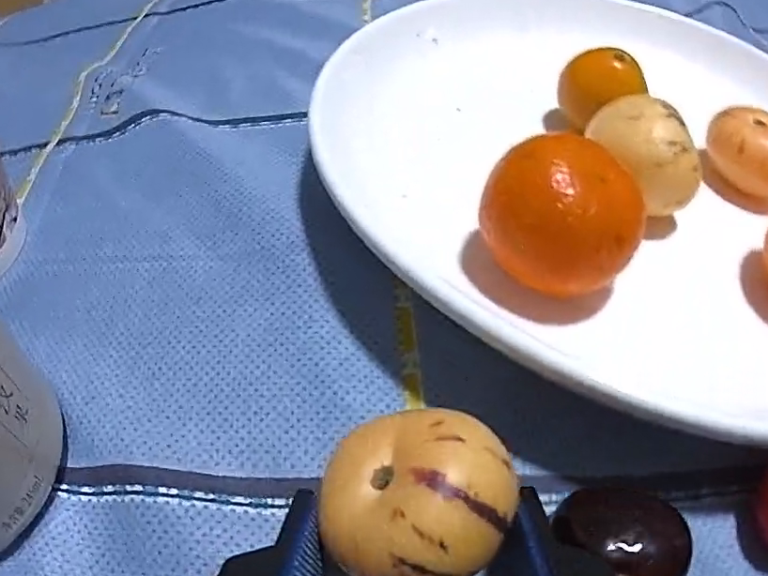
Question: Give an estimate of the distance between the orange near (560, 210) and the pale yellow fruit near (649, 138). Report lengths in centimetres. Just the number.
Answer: 5.5

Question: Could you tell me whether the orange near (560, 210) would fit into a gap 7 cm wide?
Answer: yes

